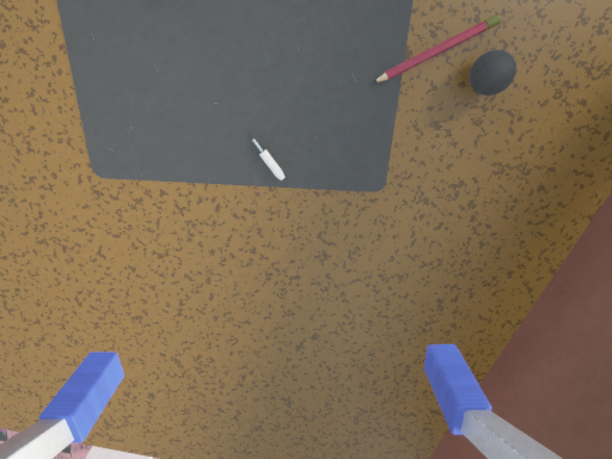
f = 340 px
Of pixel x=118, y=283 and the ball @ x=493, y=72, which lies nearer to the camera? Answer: The nearer one is the ball @ x=493, y=72.
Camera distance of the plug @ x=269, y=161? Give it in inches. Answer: Somewhere near 15.5 inches.
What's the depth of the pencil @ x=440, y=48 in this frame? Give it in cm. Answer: The pencil @ x=440, y=48 sits about 34.6 centimetres away.
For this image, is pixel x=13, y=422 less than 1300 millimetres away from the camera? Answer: yes
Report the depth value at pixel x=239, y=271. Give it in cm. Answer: Close to 46.6 centimetres.
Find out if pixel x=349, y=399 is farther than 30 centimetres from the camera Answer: yes
